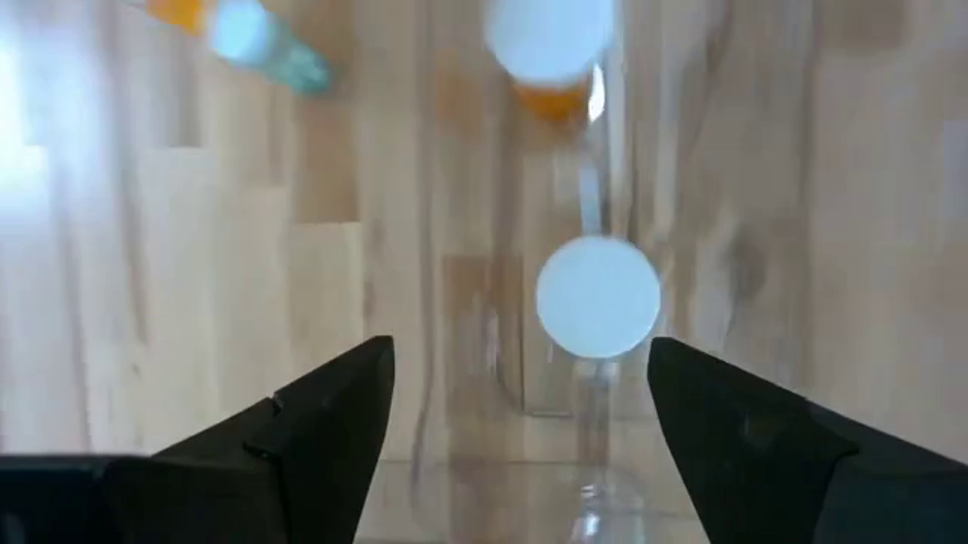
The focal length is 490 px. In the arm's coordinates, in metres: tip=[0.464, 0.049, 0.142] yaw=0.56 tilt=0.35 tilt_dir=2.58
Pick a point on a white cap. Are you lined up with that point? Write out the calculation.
White cap: at (599, 292)
Going straight down, the gripper lands at: (546, 321)
Error right in the picture ~ 0.019 m
Error up in the picture ~ 0.012 m
Picture right, in the arm's axes = (cos(yaw), sin(yaw)) = (cos(0.56), sin(0.56)) = (0.847, 0.531)
Picture up, in the arm's axes = (-sin(yaw), cos(yaw)) = (-0.531, 0.847)
Move = error right * picture right + error up * picture up = 0.019 * (0.847, 0.531) + 0.012 * (-0.531, 0.847) = (0.010, 0.020) m
Goal = tip + move = (0.464, 0.049) + (0.010, 0.020) = (0.474, 0.069) m
Length of the move = sqrt(0.010**2 + 0.020**2) = 0.022 m
Lined up (within 0.02 m)? 0.022 >= 0.02, so no
